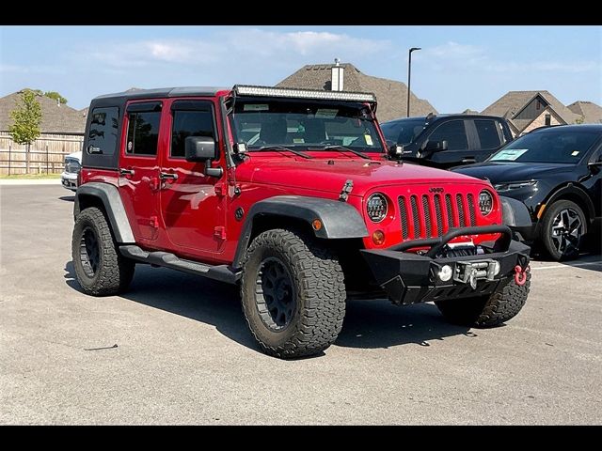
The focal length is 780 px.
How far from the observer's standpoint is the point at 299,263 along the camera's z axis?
16.9 feet

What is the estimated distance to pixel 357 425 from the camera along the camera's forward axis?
407 cm

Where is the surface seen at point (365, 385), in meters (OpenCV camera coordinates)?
(0.39, 0.98, 4.76)

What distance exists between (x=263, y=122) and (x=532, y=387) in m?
3.00

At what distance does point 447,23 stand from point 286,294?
8.58 ft

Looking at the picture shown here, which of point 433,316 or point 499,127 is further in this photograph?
point 499,127

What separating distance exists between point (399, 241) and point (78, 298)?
364 cm

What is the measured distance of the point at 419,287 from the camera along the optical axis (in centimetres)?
507

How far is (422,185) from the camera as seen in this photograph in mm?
5453

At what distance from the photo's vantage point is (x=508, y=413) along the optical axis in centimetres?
427

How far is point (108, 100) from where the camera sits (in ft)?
26.0

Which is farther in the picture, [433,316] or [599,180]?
[599,180]

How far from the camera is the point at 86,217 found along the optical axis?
766 centimetres

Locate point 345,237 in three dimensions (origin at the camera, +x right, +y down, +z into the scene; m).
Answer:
(0.28, 0.07, 4.98)

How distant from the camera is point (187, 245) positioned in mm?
6598

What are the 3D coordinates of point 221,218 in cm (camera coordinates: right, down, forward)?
(-63, -6, 619)

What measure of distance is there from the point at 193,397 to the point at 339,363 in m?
1.18

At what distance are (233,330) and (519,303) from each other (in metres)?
2.28

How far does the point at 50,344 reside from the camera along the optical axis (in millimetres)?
5727

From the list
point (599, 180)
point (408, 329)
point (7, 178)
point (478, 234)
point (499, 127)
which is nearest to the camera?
point (478, 234)

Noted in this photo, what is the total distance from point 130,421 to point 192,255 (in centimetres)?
257

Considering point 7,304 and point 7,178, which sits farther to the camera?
point 7,178

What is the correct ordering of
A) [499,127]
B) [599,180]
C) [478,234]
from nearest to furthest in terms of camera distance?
[478,234] < [599,180] < [499,127]
